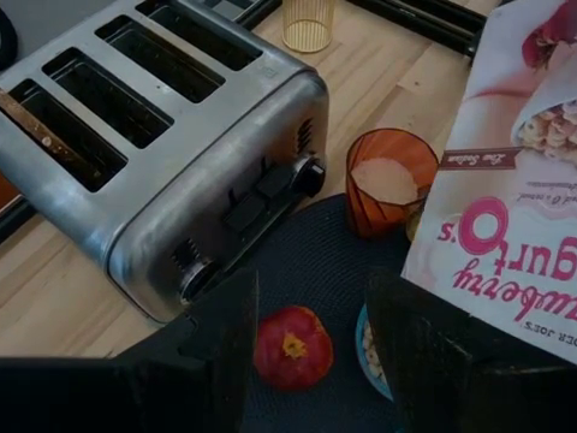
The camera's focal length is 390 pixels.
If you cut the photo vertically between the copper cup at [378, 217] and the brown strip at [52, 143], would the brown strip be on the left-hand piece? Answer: Yes
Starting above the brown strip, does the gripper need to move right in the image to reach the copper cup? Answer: Yes
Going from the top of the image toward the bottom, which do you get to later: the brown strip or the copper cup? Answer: The copper cup
